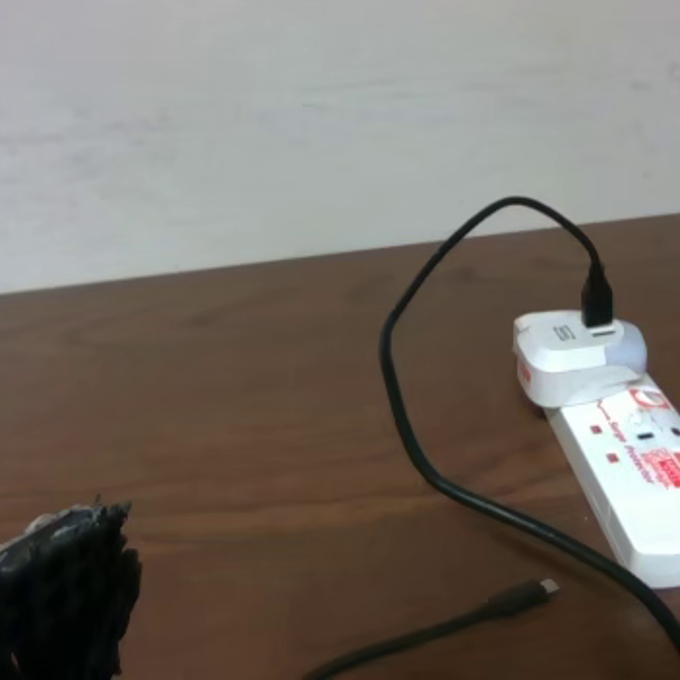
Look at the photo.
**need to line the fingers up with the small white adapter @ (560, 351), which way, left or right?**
My answer: right.

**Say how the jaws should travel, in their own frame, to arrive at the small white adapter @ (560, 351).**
Shift 7.5 centimeters to the right, 8.3 centimeters down and 23.6 centimeters forward.

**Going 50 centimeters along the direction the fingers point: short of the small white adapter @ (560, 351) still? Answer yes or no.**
no

